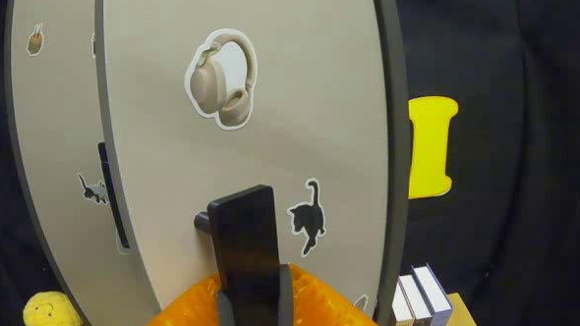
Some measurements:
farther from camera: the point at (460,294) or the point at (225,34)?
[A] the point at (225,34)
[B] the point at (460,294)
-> [B] the point at (460,294)
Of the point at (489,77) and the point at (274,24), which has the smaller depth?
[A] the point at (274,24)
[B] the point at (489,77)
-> [A] the point at (274,24)
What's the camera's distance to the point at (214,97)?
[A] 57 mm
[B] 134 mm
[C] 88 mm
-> [B] 134 mm
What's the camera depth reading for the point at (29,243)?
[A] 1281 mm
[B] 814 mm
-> [B] 814 mm
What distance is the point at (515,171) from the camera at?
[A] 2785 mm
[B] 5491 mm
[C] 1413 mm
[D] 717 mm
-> [D] 717 mm
